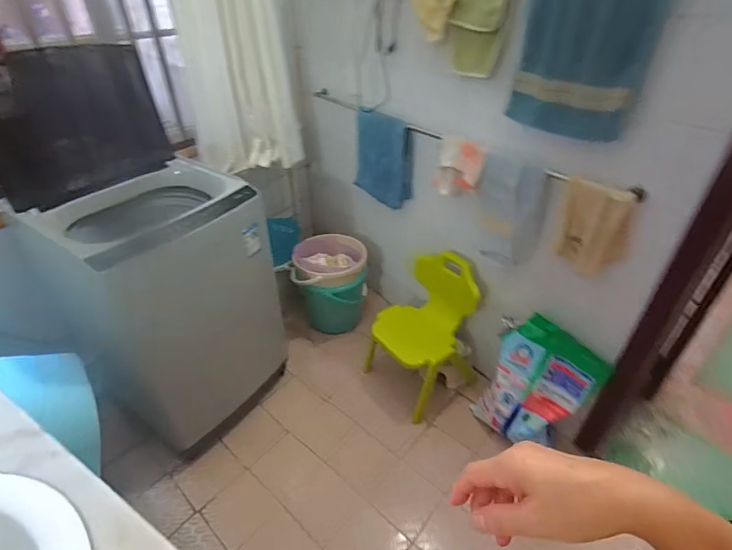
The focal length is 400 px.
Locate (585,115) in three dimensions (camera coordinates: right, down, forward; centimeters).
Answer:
(57.8, -42.0, 106.1)

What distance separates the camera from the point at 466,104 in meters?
1.35

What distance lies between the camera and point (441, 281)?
1.67 m

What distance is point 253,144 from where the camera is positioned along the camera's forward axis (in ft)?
6.15

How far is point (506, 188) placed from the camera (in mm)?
1331

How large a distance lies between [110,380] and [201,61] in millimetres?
1200

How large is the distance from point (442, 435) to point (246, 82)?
1.69 metres

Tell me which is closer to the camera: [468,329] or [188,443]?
[188,443]

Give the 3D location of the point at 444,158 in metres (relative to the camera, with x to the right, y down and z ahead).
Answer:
(0.280, -0.415, 1.432)

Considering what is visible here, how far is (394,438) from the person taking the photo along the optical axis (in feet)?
5.30

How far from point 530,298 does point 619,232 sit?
409mm

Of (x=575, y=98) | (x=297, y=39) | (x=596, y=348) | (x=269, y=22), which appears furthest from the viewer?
(x=297, y=39)

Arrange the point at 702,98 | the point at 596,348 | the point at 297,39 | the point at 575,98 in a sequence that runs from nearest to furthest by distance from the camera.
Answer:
the point at 702,98 < the point at 575,98 < the point at 596,348 < the point at 297,39

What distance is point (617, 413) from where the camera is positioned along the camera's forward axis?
162.8 cm

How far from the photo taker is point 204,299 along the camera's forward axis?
5.020 ft

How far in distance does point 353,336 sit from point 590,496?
180.8cm

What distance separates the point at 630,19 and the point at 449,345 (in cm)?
117.2

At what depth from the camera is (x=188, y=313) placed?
151.1 centimetres

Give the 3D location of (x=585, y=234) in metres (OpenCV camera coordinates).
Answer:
(0.638, -0.119, 1.171)

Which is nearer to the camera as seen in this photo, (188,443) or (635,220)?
(635,220)

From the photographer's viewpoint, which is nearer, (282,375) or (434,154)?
(434,154)

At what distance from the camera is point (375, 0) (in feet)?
4.73

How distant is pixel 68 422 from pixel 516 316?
144.7 centimetres
